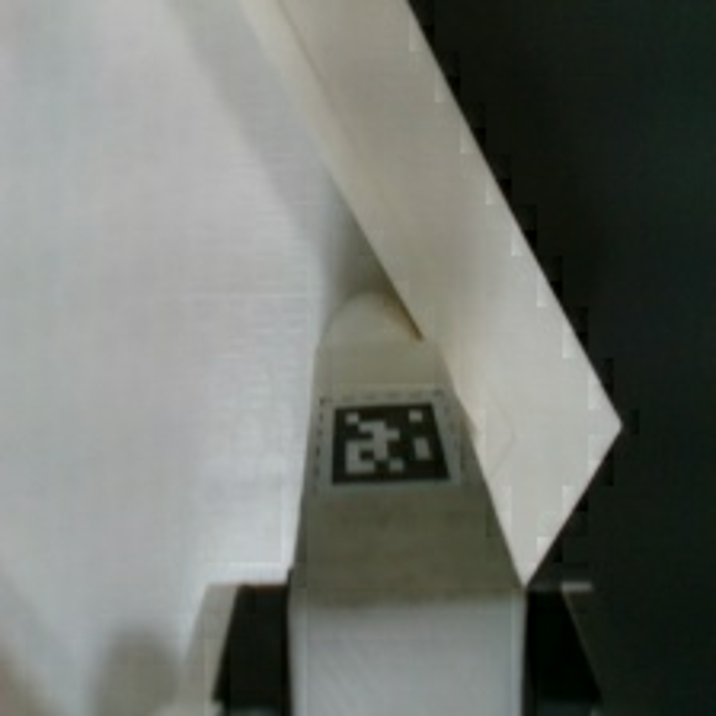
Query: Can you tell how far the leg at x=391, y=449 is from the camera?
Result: 0.083 meters from the camera.
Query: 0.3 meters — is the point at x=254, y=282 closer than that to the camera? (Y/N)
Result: Y
